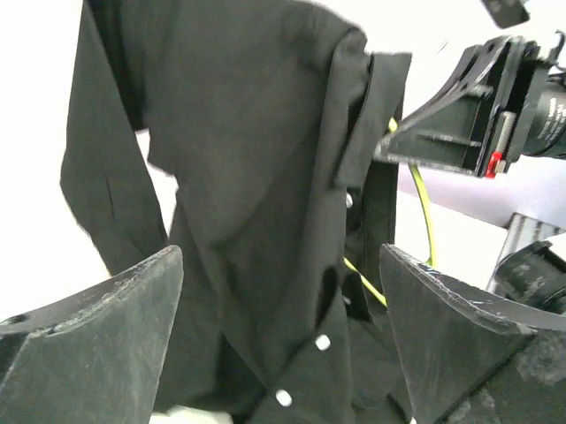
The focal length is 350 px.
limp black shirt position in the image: column 239, row 177
